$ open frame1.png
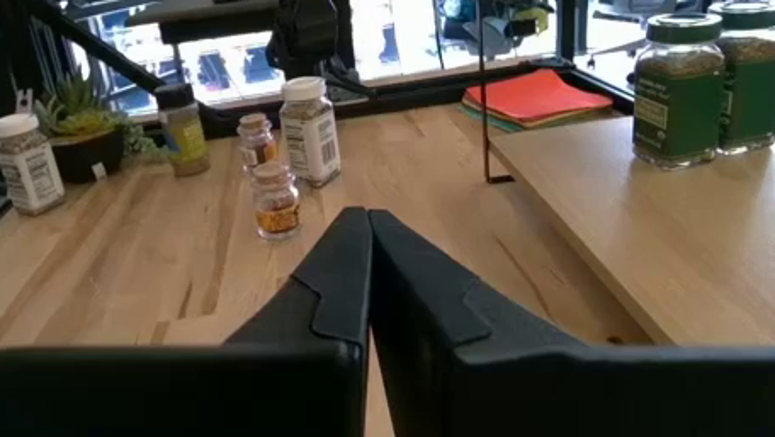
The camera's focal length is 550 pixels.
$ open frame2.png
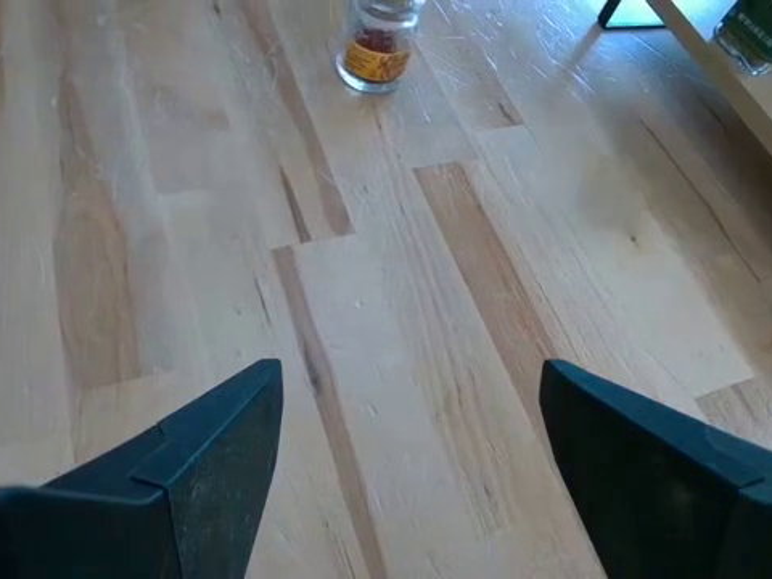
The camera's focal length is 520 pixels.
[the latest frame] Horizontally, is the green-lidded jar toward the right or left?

right

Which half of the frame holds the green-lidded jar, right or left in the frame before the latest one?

right

